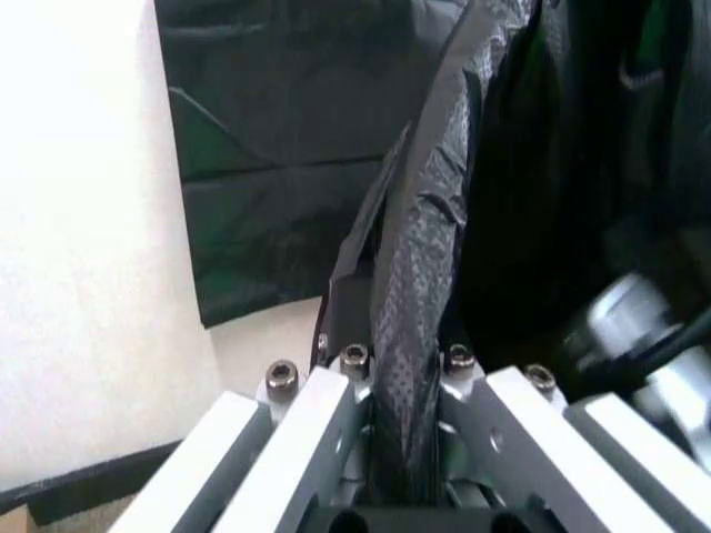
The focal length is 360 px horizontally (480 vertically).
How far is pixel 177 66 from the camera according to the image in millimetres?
297

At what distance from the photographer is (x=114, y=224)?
0.35 meters

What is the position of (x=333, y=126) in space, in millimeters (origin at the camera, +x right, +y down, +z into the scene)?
(-20, -106, 356)

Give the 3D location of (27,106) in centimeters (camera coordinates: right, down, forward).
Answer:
(-25.7, -9.6, 28.0)

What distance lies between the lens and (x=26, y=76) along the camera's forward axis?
0.27 m

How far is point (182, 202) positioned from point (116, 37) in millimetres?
110

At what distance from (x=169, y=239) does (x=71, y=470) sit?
25.8 cm

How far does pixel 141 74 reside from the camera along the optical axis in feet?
0.99

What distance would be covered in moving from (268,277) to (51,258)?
0.20 metres

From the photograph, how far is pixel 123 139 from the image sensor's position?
31.8 centimetres

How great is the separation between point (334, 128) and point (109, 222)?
229 mm

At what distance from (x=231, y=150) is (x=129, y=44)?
98 mm

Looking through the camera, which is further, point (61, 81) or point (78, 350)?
point (78, 350)

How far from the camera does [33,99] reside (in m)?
0.28

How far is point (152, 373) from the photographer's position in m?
0.42

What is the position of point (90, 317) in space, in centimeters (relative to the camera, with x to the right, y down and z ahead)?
(-27.4, 3.7, 37.0)

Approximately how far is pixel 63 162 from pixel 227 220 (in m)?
0.14

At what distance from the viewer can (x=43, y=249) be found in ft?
1.08

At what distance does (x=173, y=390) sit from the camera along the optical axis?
43.6 cm

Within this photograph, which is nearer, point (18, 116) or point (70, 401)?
point (18, 116)

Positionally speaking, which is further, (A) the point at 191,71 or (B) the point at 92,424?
(B) the point at 92,424
